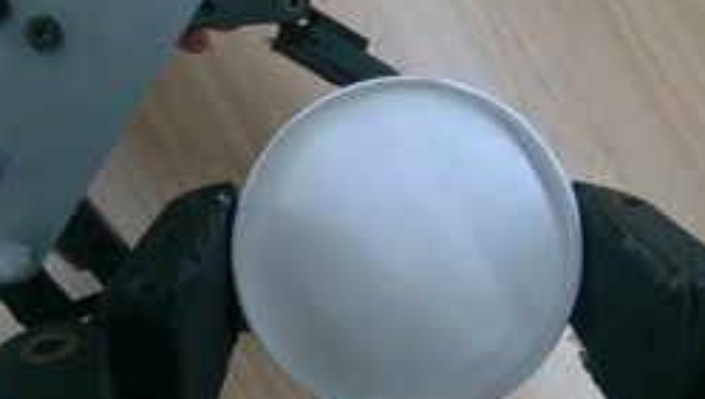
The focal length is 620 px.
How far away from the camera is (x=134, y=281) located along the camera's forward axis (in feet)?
0.235

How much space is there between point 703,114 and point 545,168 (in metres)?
0.234

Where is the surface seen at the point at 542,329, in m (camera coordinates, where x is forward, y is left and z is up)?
(0.090, -0.028, -0.019)

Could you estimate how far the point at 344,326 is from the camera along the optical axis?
91 mm

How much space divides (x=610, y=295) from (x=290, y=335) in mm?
46

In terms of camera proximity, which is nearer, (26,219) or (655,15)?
(26,219)

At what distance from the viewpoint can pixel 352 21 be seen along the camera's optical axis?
0.928 ft

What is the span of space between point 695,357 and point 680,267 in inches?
0.42

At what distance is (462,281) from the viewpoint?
3.58 inches

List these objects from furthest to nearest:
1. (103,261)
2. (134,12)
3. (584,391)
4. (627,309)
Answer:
(584,391), (103,261), (134,12), (627,309)

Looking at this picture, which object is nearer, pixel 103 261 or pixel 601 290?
pixel 601 290

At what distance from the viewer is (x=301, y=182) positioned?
93 millimetres

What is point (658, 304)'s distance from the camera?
0.246 ft

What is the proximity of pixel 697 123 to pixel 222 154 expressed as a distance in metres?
0.219

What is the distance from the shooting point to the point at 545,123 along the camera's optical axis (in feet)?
0.926

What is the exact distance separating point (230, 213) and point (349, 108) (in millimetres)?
25

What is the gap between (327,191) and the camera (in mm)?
93

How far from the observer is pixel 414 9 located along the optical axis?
0.929 feet

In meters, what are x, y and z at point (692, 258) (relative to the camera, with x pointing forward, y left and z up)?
(0.076, -0.042, -0.007)

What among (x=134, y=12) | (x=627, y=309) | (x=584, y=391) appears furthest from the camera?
(x=584, y=391)

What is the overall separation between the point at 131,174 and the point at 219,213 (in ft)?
0.683

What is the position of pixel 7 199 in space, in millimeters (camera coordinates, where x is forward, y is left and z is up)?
(107, 61, 0)

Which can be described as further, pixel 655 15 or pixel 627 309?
pixel 655 15
